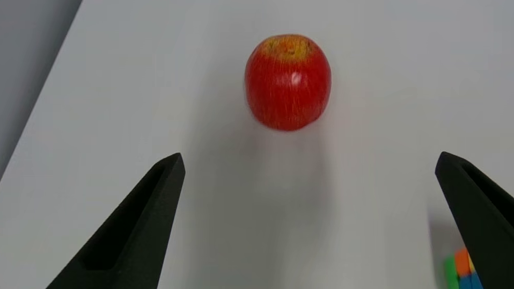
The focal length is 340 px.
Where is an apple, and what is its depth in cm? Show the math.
Pixel: (288, 69)
Edge pixels: (287, 34), (287, 130)
Span in the image = 130 - 34 = 96 px
Real span ~ 8.1 cm
Distance = focal length * real span / span in the image = 340 * 8.1 / 96 = 28.7 cm
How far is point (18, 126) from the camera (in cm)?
32.0
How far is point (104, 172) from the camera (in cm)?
29.8
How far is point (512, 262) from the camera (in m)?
0.08
